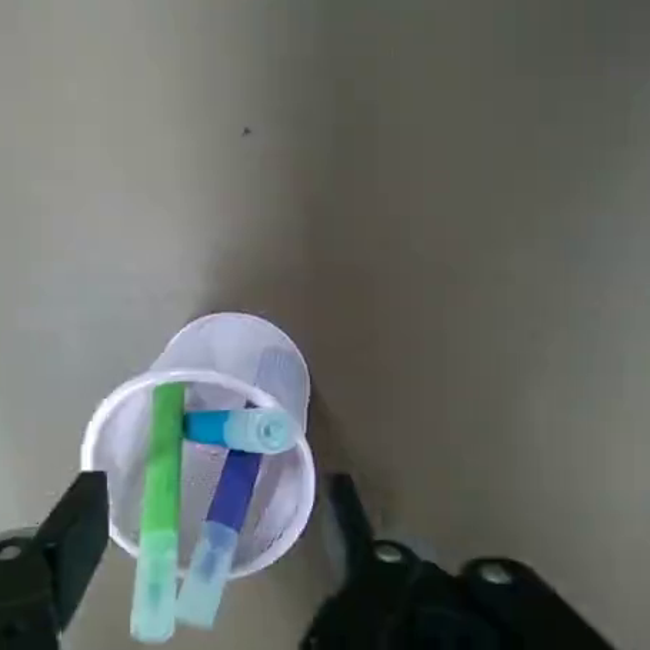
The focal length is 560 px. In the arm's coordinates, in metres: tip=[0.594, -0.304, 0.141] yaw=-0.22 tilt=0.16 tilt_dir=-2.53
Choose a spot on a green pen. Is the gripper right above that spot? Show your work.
Green pen: pixel (156, 563)
Spot straight below the gripper: (239, 426)
Error right in the image: about -0.030 m
Error up in the image: about -0.051 m
Image right, in the arm's axes = (cos(yaw), sin(yaw)) = (cos(-0.22), sin(-0.22)) = (0.976, -0.218)
Image up, in the arm's axes = (-sin(yaw), cos(yaw)) = (0.218, 0.976)
Move = error right * image right + error up * image up = -0.030 * (0.976, -0.218) + (-0.051) * (0.218, 0.976) = (-0.040, -0.043) m
Goal = tip + move = (0.594, -0.304) + (-0.040, -0.043) = (0.554, -0.347) m
Distance to move = sqrt((-0.040)^2 + (-0.043)^2) = 0.059 m
Lined up (within 0.02 m)? 0.059 >= 0.02, so no
